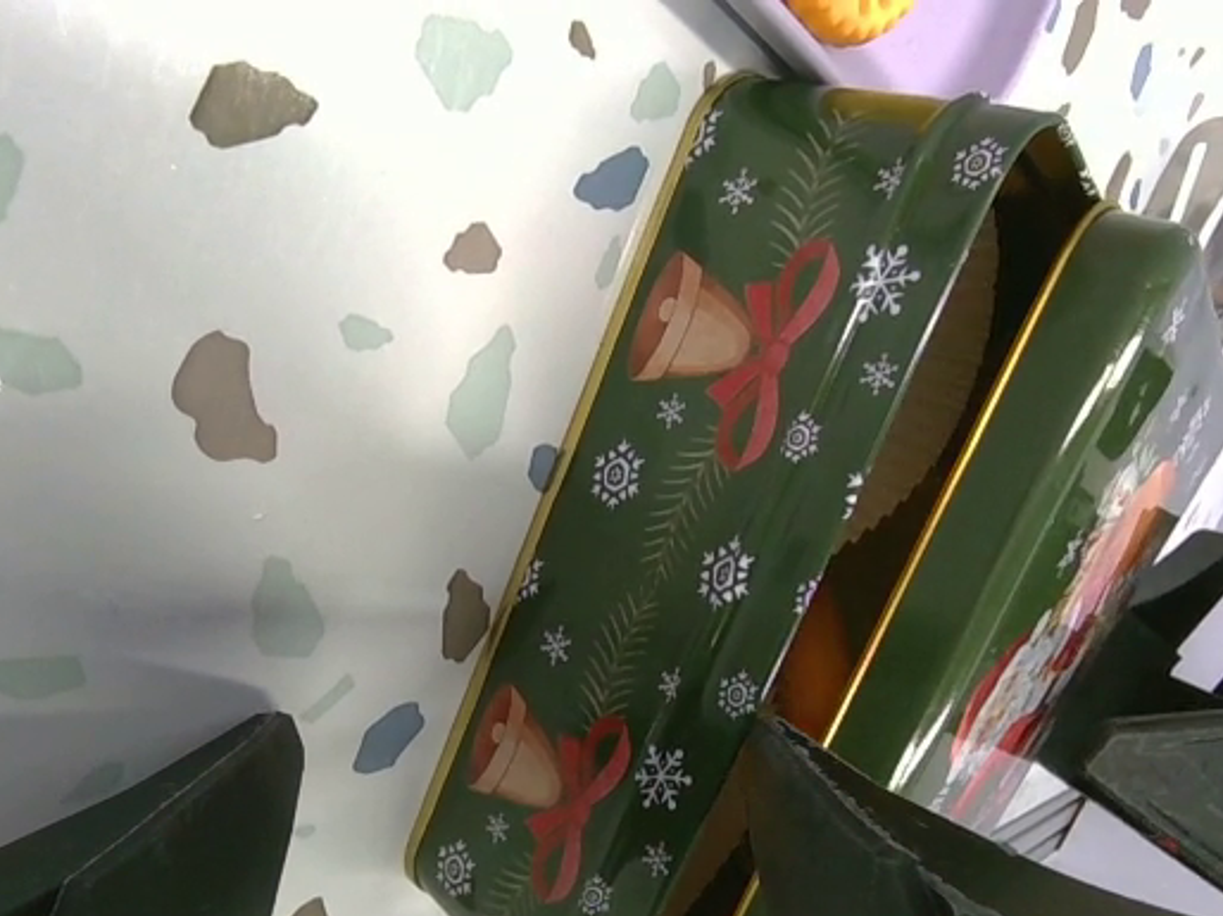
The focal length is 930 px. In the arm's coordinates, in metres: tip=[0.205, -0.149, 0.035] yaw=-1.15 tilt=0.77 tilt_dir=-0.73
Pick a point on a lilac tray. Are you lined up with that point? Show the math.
Lilac tray: pixel (950, 48)
Going straight down, the gripper lands at: (420, 655)
Offset right in the picture ≈ 0.136 m
Offset up in the picture ≈ 0.093 m
Picture right, in the arm's axes = (cos(yaw), sin(yaw)) = (cos(-1.15), sin(-1.15)) = (0.408, -0.913)
Picture up, in the arm's axes = (-sin(yaw), cos(yaw)) = (0.913, 0.408)
Move = offset right · picture right + offset up · picture up = 0.136 · (0.408, -0.913) + 0.093 · (0.913, 0.408) = (0.140, -0.086) m
Target = tip + move = (0.205, -0.149) + (0.140, -0.086) = (0.345, -0.235) m
Distance to move = √(0.140² + (-0.086)²) = 0.164 m
Lined up (within 0.02 m)? 0.164 ≥ 0.02, so no
